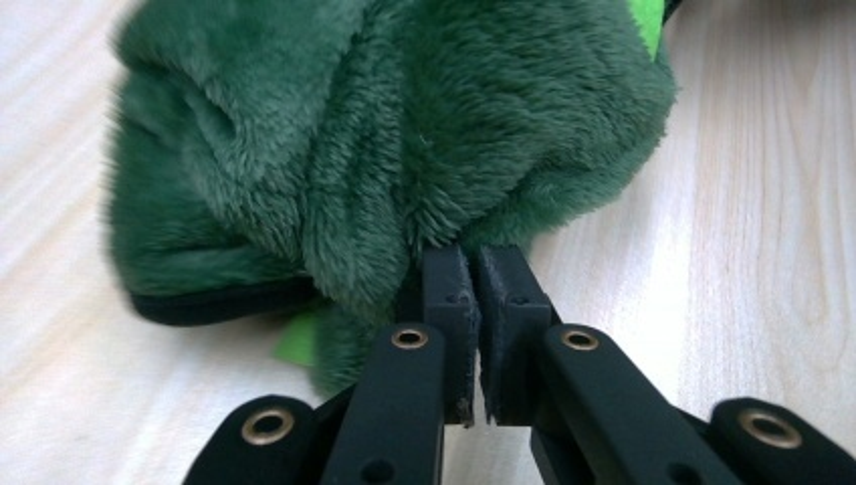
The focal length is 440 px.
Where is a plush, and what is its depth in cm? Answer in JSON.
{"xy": [346, 134], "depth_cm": 8.7}
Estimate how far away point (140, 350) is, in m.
0.112
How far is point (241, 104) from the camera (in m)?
0.086
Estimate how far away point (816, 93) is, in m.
0.171
